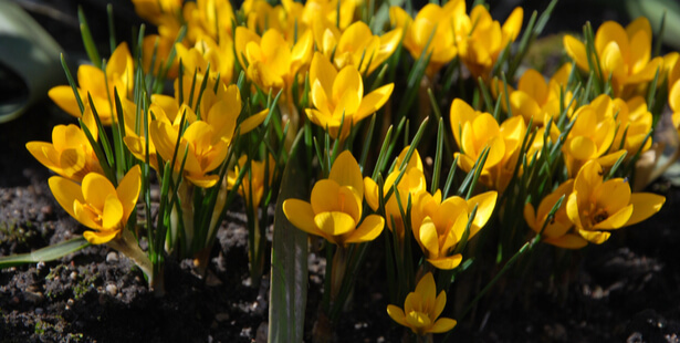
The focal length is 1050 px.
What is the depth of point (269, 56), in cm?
53.9
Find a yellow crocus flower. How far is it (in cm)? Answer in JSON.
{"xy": [200, 139], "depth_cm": 48.1}
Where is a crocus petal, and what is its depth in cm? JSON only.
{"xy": [129, 189], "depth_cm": 48.1}
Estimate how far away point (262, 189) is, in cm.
56.6
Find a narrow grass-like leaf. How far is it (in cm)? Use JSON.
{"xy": [89, 39], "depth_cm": 58.1}
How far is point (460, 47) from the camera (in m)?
0.600
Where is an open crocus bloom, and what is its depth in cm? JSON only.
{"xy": [336, 207], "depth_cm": 48.7}
